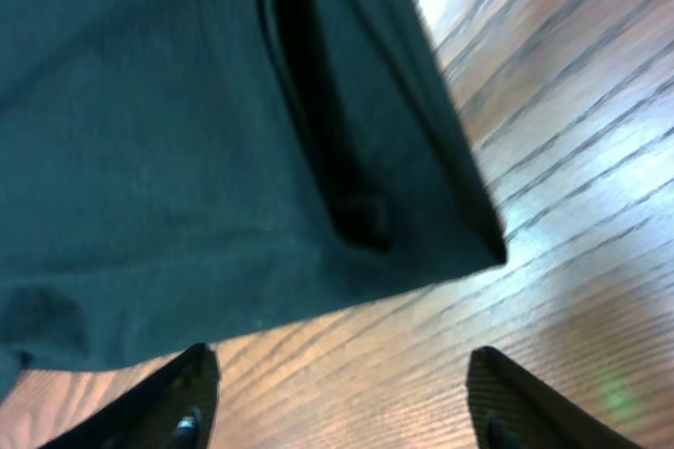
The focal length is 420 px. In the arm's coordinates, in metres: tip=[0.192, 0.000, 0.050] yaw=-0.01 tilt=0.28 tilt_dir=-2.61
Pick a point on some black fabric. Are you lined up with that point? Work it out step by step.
Black fabric: at (199, 188)
Where the gripper would land: (384, 224)
Gap right in the image ≈ -0.068 m
Gap up in the image ≈ 0.005 m
Image right, in the arm's axes = (cos(yaw), sin(yaw)) = (cos(-0.01), sin(-0.01)) = (1.000, -0.010)
Image up, in the arm's axes = (-sin(yaw), cos(yaw)) = (0.010, 1.000)
Move = gap right × image right + gap up × image up = -0.068 × (1.000, -0.010) + 0.005 × (0.010, 1.000) = (-0.068, 0.006) m
Goal = tip + move = (0.192, 0.000) + (-0.068, 0.006) = (0.124, 0.006) m
Length of the move = √((-0.068)² + 0.006²) = 0.068 m
Lined up (within 0.02 m)? 0.068 ≥ 0.02, so no
